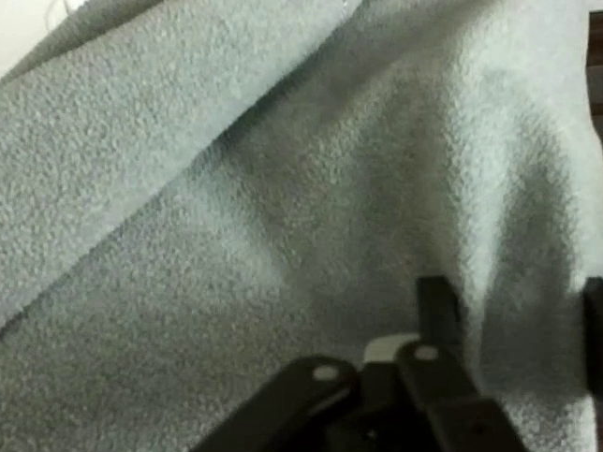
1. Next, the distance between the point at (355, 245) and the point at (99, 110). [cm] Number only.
6.9
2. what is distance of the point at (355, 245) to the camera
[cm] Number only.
17.3
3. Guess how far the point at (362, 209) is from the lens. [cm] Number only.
17.5
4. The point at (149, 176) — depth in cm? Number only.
17.5
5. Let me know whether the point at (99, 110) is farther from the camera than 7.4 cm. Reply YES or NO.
YES.
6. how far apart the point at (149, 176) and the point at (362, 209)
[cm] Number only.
5.3
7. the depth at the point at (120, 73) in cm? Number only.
17.3
